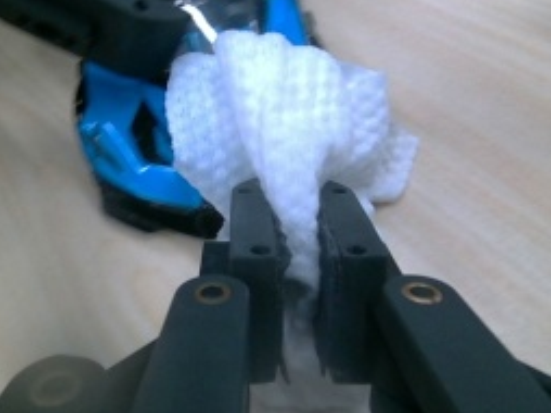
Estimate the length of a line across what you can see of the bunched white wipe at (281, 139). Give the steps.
Real size ≈ 4.1 cm
Opposite edges: (216, 207), (354, 65)
Size in the image = √((354 − 216)² + (207 − 65)²) = 198 px
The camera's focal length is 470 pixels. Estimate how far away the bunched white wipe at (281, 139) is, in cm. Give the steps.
Depth = focal length × real size ÷ size in the image = 470 × 4.1 ÷ 198 = 9.7 cm
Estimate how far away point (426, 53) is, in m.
0.148
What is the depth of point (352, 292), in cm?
7.3
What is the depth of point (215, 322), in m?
0.062
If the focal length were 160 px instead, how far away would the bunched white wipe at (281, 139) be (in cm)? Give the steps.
Depth = focal length × real size ÷ size in the image = 160 × 4.1 ÷ 198 = 3.3 cm
